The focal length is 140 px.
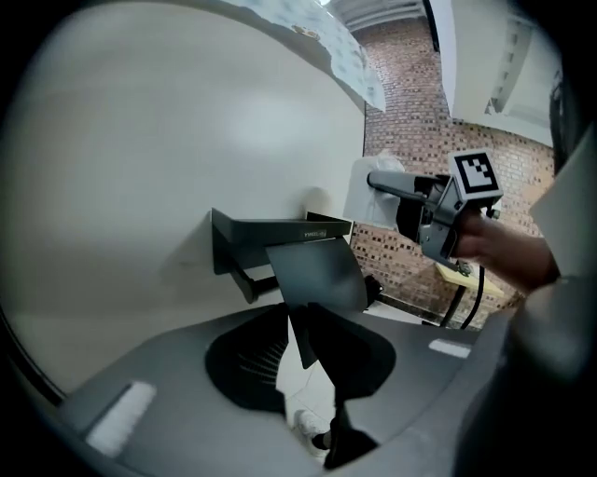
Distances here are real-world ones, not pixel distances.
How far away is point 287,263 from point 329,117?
1.104 ft

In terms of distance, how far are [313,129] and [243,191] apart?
0.19 m

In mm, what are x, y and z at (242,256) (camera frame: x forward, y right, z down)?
(211, -88, 31)

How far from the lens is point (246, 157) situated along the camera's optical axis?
0.585 feet

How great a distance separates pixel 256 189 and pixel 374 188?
0.17m

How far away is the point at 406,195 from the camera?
0.16 meters

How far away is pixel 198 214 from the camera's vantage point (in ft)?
0.51

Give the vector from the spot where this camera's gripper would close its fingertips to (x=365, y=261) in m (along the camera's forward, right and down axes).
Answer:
(1.838, 0.965, 0.309)

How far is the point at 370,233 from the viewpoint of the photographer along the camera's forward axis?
1.91 metres

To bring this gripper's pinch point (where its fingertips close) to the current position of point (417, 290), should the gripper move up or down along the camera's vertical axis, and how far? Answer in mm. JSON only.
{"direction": "down", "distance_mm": 605}

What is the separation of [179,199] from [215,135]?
0.305ft

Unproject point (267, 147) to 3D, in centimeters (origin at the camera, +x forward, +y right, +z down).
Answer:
(19.4, -4.9, -13.8)

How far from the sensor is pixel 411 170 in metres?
1.58

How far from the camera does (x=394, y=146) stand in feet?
5.69

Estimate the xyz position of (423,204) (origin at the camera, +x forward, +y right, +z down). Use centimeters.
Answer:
(15.8, 17.5, -4.6)

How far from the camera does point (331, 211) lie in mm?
339

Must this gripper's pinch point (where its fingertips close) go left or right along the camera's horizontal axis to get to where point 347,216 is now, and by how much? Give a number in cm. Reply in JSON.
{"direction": "right", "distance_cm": 6.8}

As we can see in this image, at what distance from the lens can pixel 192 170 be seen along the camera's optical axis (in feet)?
0.45

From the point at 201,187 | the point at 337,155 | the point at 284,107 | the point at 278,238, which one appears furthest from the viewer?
the point at 337,155

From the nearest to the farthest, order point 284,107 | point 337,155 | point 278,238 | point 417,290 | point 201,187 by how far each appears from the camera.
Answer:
point 278,238
point 201,187
point 284,107
point 337,155
point 417,290

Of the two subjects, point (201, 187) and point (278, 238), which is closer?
point (278, 238)

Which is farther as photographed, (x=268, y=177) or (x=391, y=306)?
(x=391, y=306)

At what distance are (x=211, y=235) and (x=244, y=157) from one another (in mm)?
118

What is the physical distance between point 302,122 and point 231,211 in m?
0.21

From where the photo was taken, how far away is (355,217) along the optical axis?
201 mm

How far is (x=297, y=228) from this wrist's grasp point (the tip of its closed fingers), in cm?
6.9

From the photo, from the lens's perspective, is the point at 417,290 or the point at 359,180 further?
the point at 417,290
